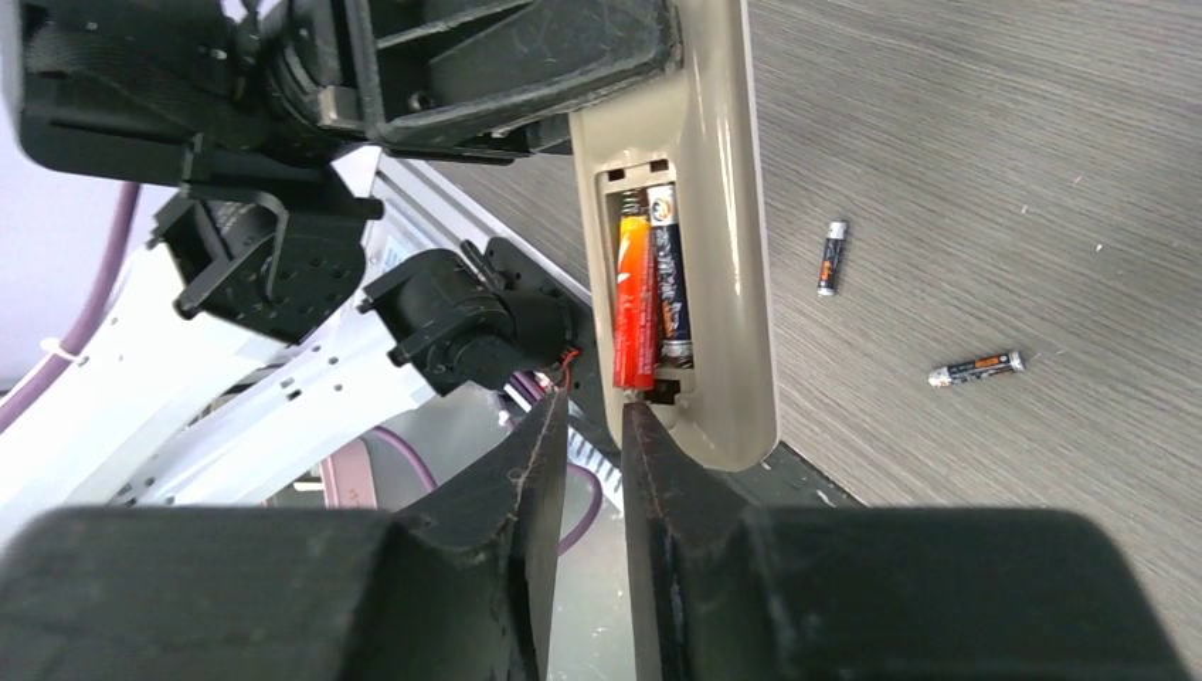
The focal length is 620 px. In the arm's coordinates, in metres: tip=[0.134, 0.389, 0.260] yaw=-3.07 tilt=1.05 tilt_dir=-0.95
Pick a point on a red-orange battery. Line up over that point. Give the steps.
Red-orange battery: pixel (637, 329)
Where the gripper would land: (903, 358)
Gap right in the picture: about 0.003 m
Gap up in the picture: about 0.020 m
Picture right, in the arm's axes = (cos(yaw), sin(yaw)) = (cos(-3.07), sin(-3.07)) = (-0.997, -0.072)
Picture up, in the arm's axes = (-sin(yaw), cos(yaw)) = (0.072, -0.997)
Move = gap right * picture right + gap up * picture up = 0.003 * (-0.997, -0.072) + 0.020 * (0.072, -0.997) = (-0.002, -0.020) m
Goal = tip + move = (0.134, 0.389) + (-0.002, -0.020) = (0.132, 0.369) m
Distance to move = sqrt((-0.002)^2 + (-0.020)^2) = 0.02010 m
Lined up before moving (within 0.02 m)? 0.02010 >= 0.02, so no
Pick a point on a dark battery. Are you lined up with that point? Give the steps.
Dark battery: pixel (1004, 362)
Where the gripper would land: (903, 358)
Gap right in the picture: about 0.048 m
Gap up in the picture: about 0.001 m
Picture right, in the arm's axes = (cos(yaw), sin(yaw)) = (cos(-3.07), sin(-3.07)) = (-0.997, -0.072)
Picture up, in the arm's axes = (-sin(yaw), cos(yaw)) = (0.072, -0.997)
Move = gap right * picture right + gap up * picture up = 0.048 * (-0.997, -0.072) + 0.001 * (0.072, -0.997) = (-0.048, -0.004) m
Goal = tip + move = (0.134, 0.389) + (-0.048, -0.004) = (0.086, 0.385) m
Distance to move = sqrt((-0.048)^2 + (-0.004)^2) = 0.048 m
Lined up (within 0.02 m)? 0.048 >= 0.02, so no
